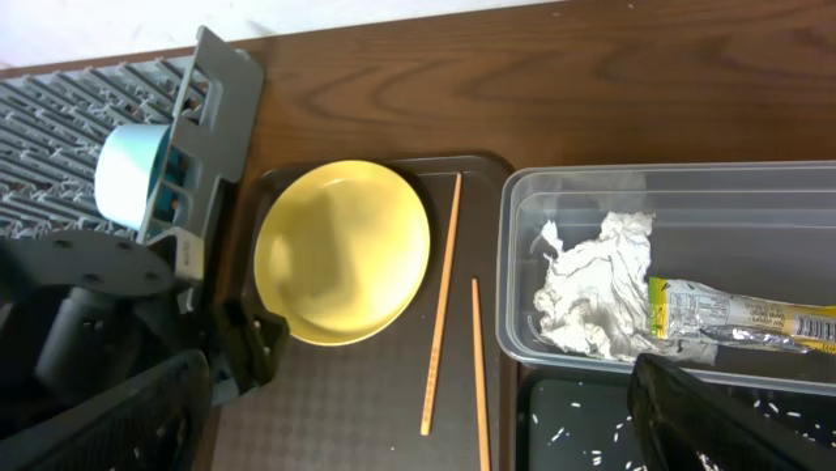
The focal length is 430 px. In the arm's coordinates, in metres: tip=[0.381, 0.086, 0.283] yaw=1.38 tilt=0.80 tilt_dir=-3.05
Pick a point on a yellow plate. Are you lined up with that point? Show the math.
Yellow plate: pixel (344, 234)
Going straight down, the gripper lands at: (510, 383)
Offset right in the image ≈ -0.158 m
Offset up in the image ≈ 0.143 m
Image right, in the arm's axes = (cos(yaw), sin(yaw)) = (cos(1.38), sin(1.38)) = (0.190, 0.982)
Image up, in the arm's axes = (-sin(yaw), cos(yaw)) = (-0.982, 0.190)
Move = offset right × image right + offset up × image up = -0.158 × (0.190, 0.982) + 0.143 × (-0.982, 0.190) = (-0.170, -0.128) m
Target = tip + move = (0.381, 0.086) + (-0.170, -0.128) = (0.211, -0.042) m
Distance to move = √((-0.170)² + (-0.128)²) = 0.213 m
Lined up (within 0.02 m)? 0.213 ≥ 0.02, so no
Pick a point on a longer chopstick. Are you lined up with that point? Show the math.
Longer chopstick: pixel (457, 191)
Going straight down, the gripper lands at: (510, 383)
Offset right in the image ≈ -0.038 m
Offset up in the image ≈ 0.176 m
Image right, in the arm's axes = (cos(yaw), sin(yaw)) = (cos(1.38), sin(1.38)) = (0.190, 0.982)
Image up, in the arm's axes = (-sin(yaw), cos(yaw)) = (-0.982, 0.190)
Move = offset right × image right + offset up × image up = -0.038 × (0.190, 0.982) + 0.176 × (-0.982, 0.190) = (-0.180, -0.004) m
Target = tip + move = (0.381, 0.086) + (-0.180, -0.004) = (0.201, 0.082) m
Distance to move = √((-0.180)² + (-0.004)²) = 0.180 m
Lined up (within 0.02 m)? 0.180 ≥ 0.02, so no
